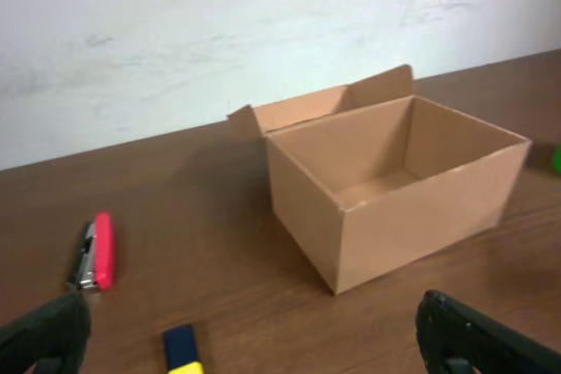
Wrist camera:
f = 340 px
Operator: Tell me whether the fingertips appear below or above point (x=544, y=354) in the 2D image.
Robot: Above
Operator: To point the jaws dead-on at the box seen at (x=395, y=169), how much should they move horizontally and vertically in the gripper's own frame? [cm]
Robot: 18.1 centimeters right and 10.0 centimeters down
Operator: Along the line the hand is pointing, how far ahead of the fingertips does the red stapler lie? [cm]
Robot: Roughly 19.3 centimeters
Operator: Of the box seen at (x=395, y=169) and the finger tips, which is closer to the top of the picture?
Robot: The box seen at (x=395, y=169)
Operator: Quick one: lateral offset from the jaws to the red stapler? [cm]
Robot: 16.3 centimeters left
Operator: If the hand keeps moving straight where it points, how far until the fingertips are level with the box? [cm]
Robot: Roughly 33.5 centimeters
